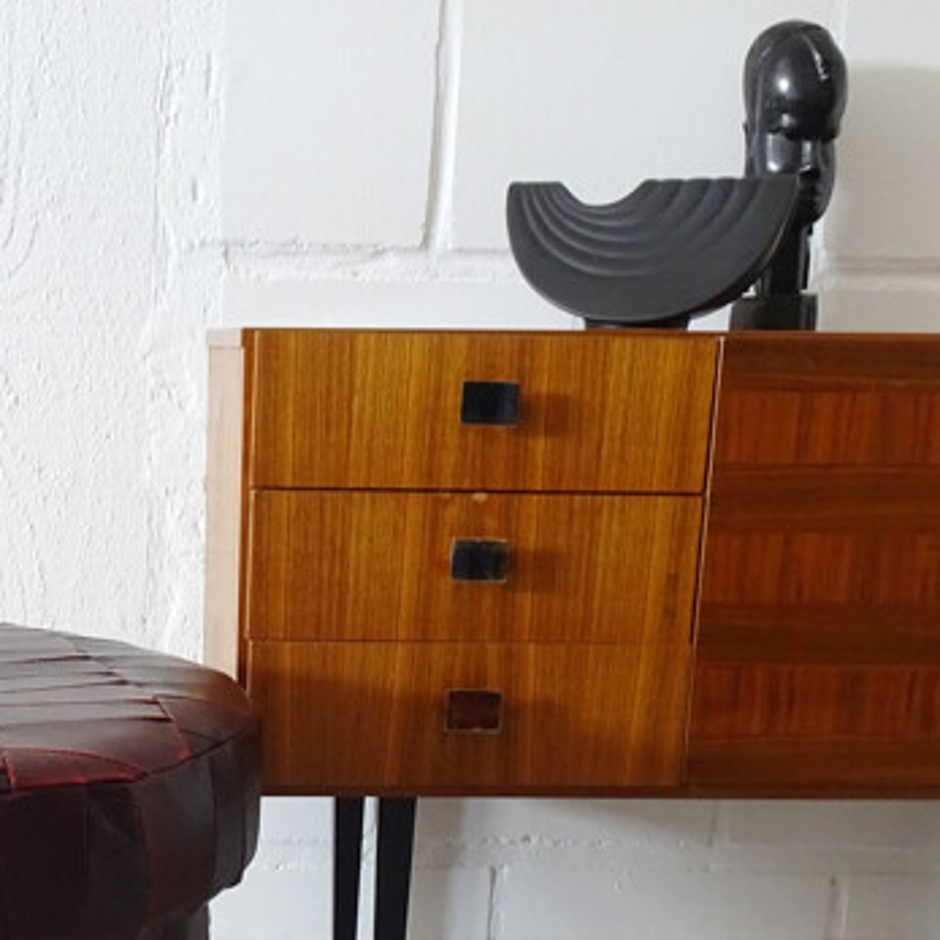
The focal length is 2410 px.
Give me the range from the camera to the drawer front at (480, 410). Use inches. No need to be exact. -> 65 inches
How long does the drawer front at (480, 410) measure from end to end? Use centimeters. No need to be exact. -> 31 centimeters
